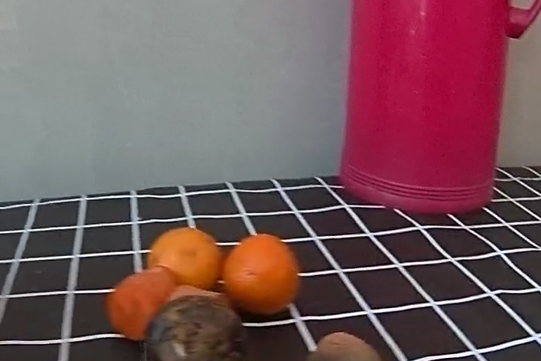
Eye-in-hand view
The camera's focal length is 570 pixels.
**Question:** How much is the width of the orange fruit near <259, 270>?
1: 0.037 m 2: 0.019 m
**Answer:** 1

**Question:** Depth of the orange fruit near <259, 270> from the viewer?
1: 0.130 m 2: 0.062 m 3: 0.273 m
**Answer:** 3

**Question:** What is the distance between the camera and the red flask near <434, 18>?
1: 0.049 m 2: 0.096 m 3: 0.188 m 4: 0.368 m
**Answer:** 4

**Question:** camera to the dark wrinkled fruit near <196, 336> distance pls
1: 0.381 m 2: 0.214 m
**Answer:** 2

